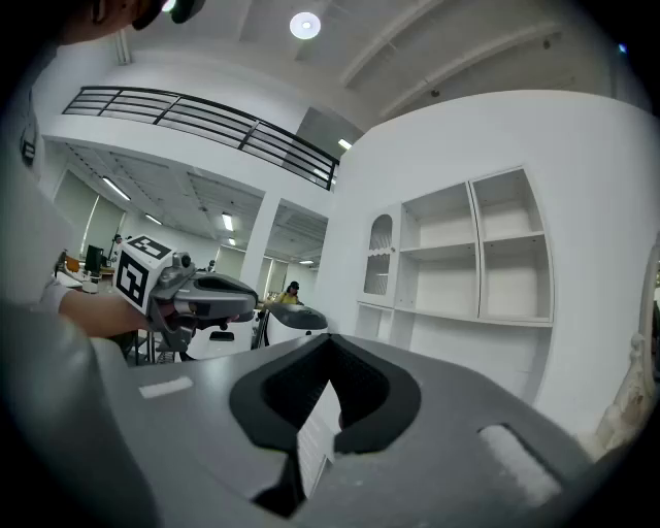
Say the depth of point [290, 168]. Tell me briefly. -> From where the picture was taken, point [290, 168] is about 225.4 centimeters away.
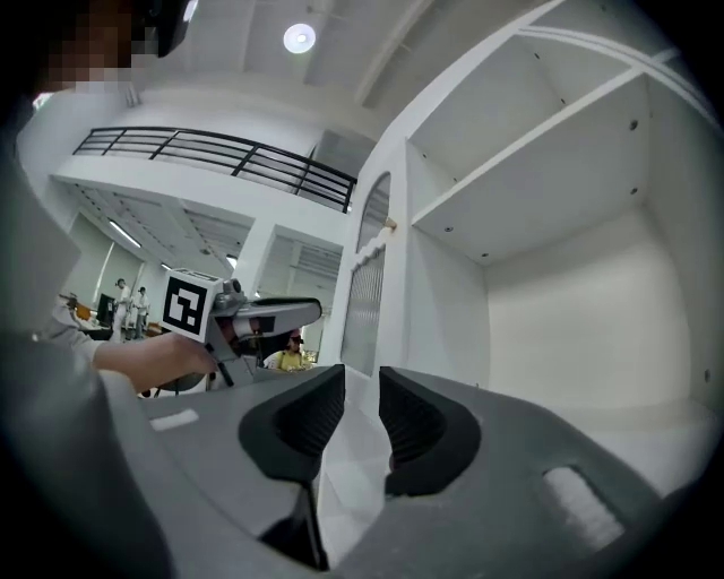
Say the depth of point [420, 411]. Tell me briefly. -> From where the picture was taken, point [420, 411] is about 6.6 centimeters away.
